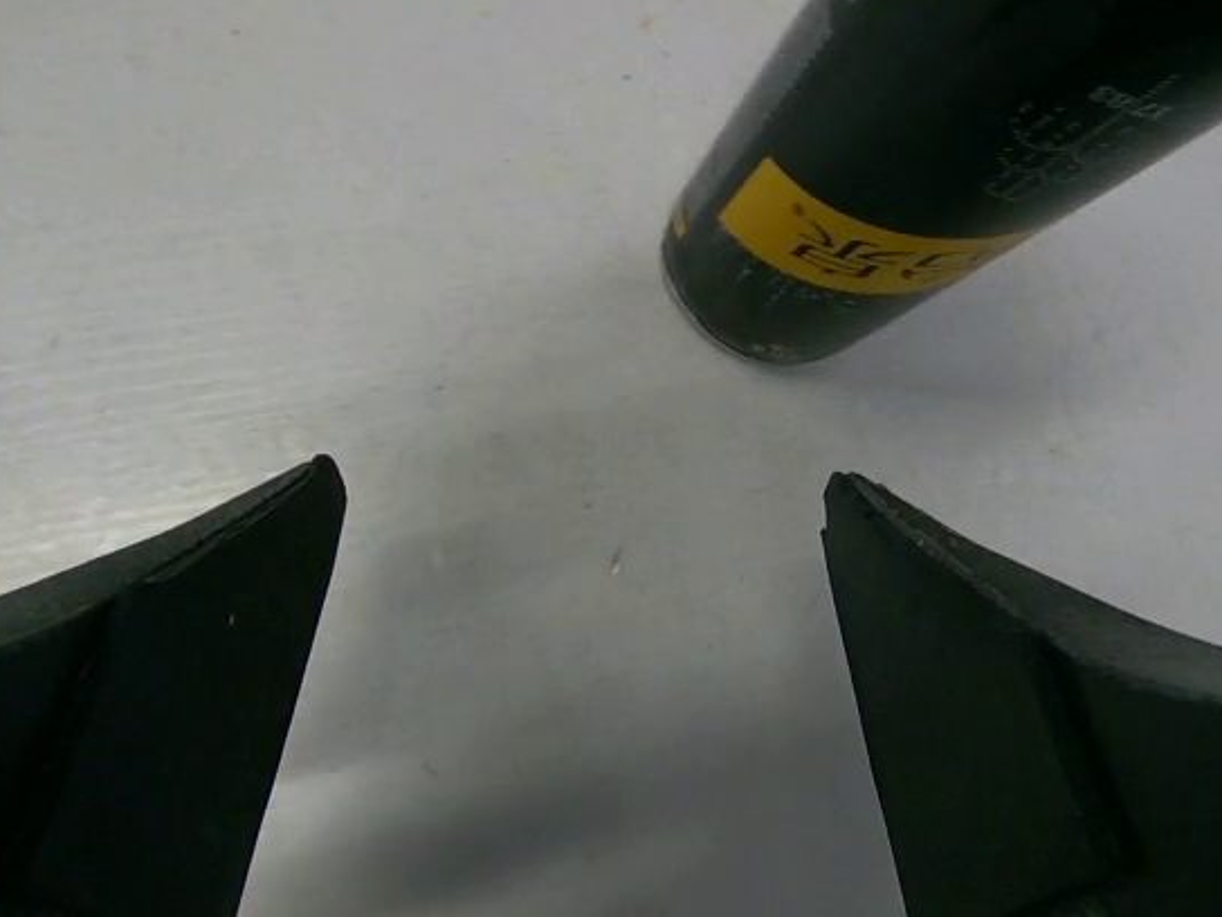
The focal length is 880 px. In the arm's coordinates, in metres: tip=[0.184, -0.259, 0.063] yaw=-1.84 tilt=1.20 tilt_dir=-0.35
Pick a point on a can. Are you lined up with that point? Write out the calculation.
Can: at (1038, 12)
Going straight down, the gripper lands at: (541, 530)
Offset right in the image ≈ 0.041 m
Offset up in the image ≈ 0.044 m
Image right, in the arm's axes = (cos(yaw), sin(yaw)) = (cos(-1.84), sin(-1.84)) = (-0.266, -0.964)
Image up, in the arm's axes = (-sin(yaw), cos(yaw)) = (0.964, -0.266)
Move = offset right × image right + offset up × image up = 0.041 × (-0.266, -0.964) + 0.044 × (0.964, -0.266) = (0.032, -0.051) m
Goal = tip + move = (0.184, -0.259) + (0.032, -0.051) = (0.216, -0.310) m
Length of the move = √(0.032² + (-0.051)²) = 0.060 m
Lined up (within 0.02 m)? 0.060 ≥ 0.02, so no
